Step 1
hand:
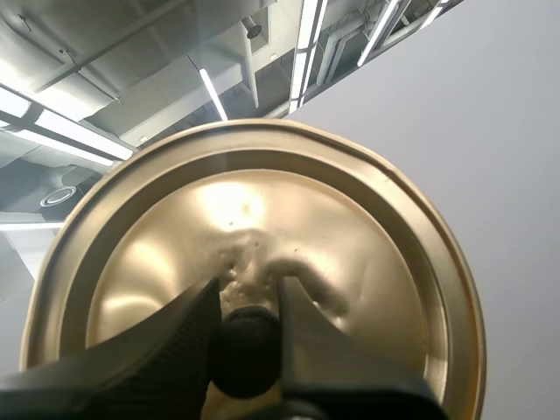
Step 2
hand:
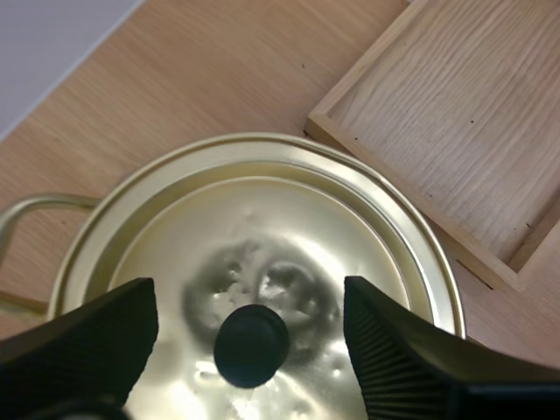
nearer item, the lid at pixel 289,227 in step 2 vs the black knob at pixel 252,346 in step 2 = black knob
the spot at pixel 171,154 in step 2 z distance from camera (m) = 0.15
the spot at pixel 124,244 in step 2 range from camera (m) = 0.14
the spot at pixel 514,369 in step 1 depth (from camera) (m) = 0.39
